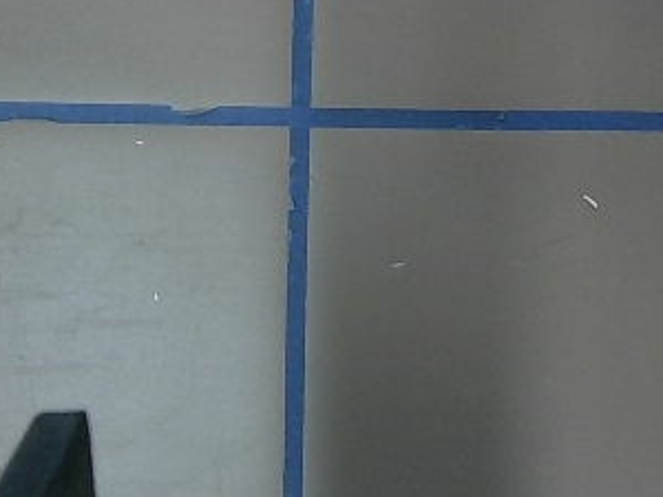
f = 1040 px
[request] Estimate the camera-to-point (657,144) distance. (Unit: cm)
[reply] 51.5cm
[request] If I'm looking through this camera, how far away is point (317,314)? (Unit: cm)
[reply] 52.0cm
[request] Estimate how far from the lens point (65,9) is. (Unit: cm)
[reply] 49.3cm
